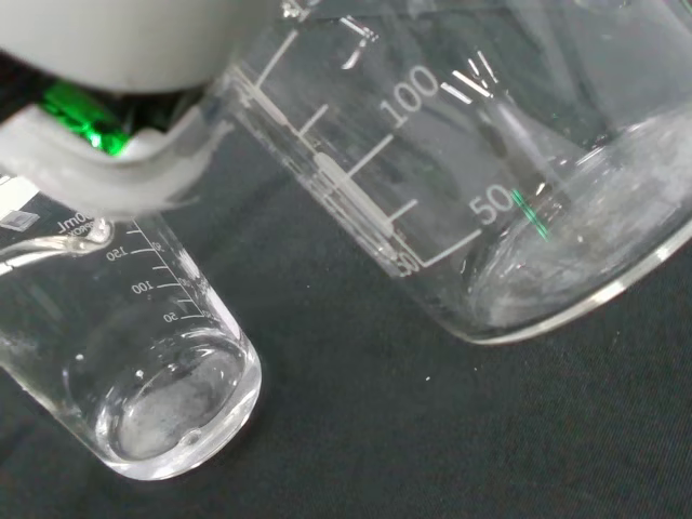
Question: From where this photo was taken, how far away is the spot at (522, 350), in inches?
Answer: 8.2 inches

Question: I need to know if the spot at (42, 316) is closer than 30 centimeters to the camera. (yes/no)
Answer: yes

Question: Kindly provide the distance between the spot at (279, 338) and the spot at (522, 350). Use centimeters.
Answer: 9.5 centimeters

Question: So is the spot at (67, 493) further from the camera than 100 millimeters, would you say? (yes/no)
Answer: yes

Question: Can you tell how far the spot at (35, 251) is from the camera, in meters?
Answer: 0.181 meters

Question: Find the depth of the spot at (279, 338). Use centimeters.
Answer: 25.7 centimeters

